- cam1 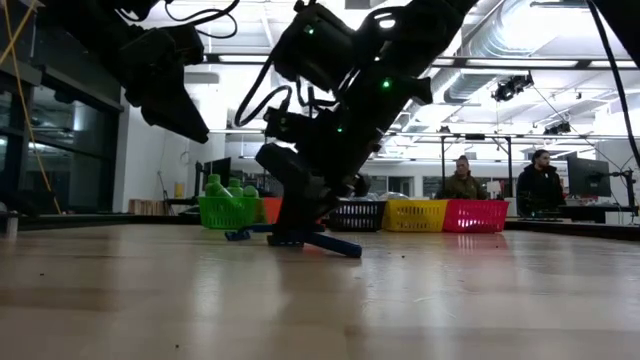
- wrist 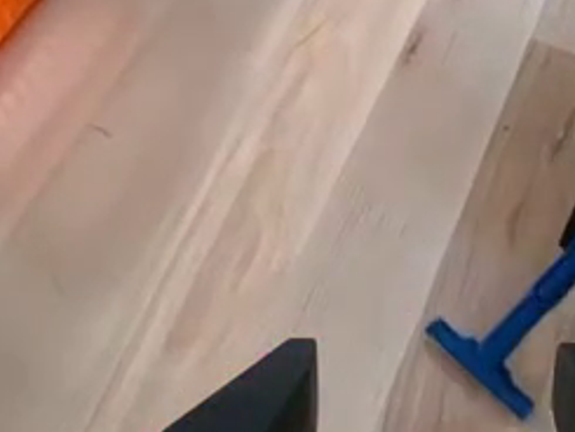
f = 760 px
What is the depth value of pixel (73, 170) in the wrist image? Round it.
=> 27 cm
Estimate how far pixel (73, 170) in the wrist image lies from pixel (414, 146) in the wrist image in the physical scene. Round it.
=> 12 cm
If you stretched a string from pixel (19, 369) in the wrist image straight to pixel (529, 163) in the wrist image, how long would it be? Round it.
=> 18 cm
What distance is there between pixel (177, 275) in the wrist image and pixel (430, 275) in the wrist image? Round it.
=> 8 cm
